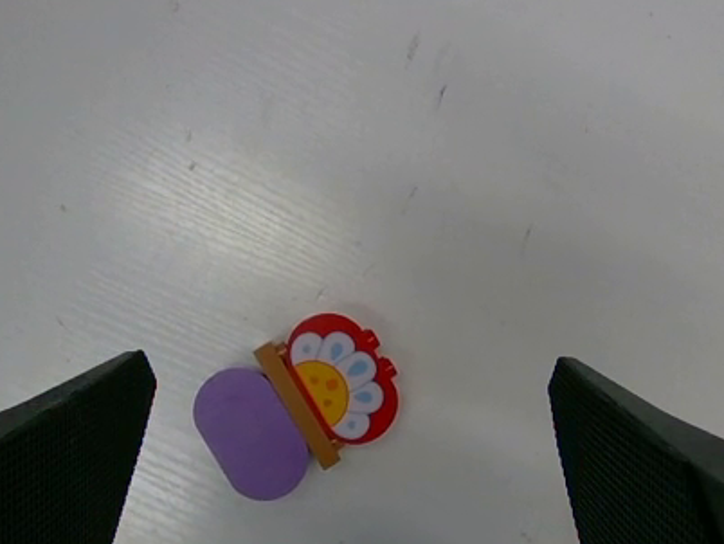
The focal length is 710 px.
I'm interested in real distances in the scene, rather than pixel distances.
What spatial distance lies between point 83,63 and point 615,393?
1.060 ft

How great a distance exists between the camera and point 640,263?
37.4 cm

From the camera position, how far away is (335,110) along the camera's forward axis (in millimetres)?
365

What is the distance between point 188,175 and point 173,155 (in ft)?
0.040

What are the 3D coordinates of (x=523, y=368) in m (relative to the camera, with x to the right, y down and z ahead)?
(0.084, 0.050, 0.364)

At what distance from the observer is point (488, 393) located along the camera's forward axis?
36.2cm

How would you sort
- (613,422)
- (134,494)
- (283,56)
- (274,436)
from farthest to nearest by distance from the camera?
(283,56) → (134,494) → (274,436) → (613,422)

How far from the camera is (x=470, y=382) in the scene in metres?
0.361

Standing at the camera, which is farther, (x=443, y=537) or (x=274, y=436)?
(x=443, y=537)

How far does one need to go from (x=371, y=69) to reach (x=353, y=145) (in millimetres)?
41

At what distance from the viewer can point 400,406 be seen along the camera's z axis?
0.357 m

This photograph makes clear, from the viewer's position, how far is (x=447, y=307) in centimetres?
36.3

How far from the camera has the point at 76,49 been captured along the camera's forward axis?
0.355 meters

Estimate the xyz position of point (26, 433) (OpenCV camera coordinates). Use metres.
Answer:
(-0.047, 0.023, 0.099)

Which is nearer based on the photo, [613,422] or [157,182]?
[613,422]

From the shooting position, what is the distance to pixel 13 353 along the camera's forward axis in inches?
13.45

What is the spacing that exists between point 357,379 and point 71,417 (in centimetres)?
21.9

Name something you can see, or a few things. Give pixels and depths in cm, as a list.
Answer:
- brown bar [298,406]: 32.2 cm
